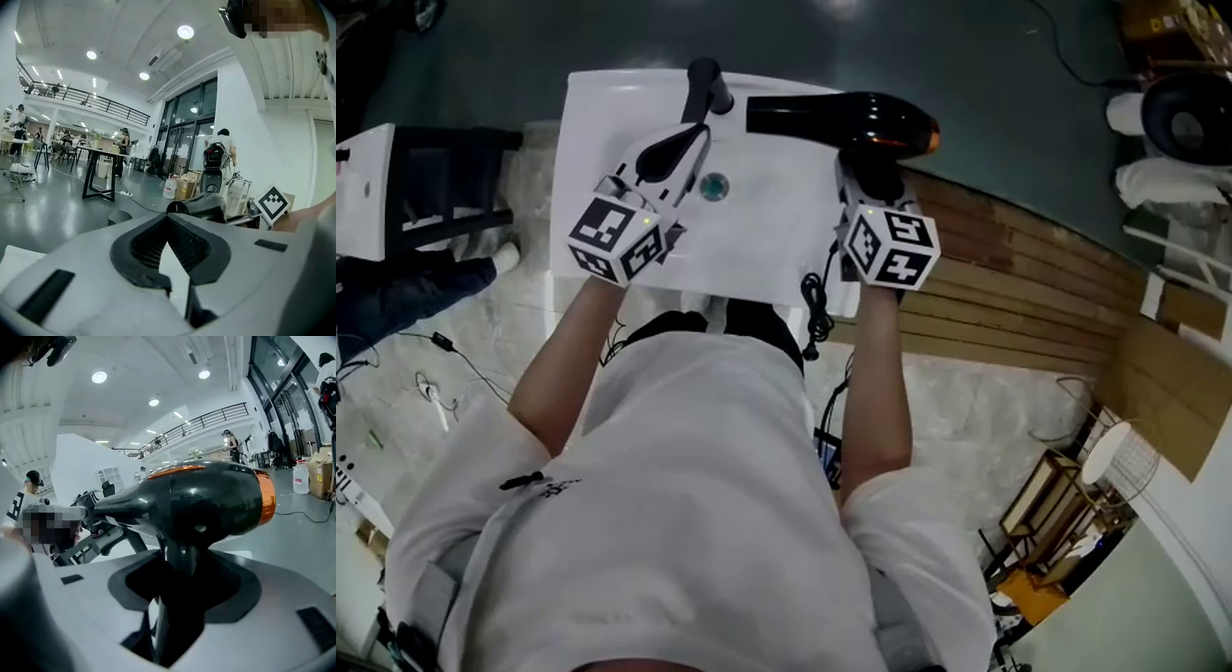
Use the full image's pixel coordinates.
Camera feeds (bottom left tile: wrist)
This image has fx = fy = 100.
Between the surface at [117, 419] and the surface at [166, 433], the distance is 3.46 meters.
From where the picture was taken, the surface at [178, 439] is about 5.16 meters away.
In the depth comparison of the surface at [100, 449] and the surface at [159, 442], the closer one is the surface at [100, 449].
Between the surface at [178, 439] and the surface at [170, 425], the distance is 1.70 meters.
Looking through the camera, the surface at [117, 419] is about 4.96 meters away.
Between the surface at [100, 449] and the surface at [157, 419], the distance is 4.47 meters.
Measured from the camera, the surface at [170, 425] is 5.67 meters away.
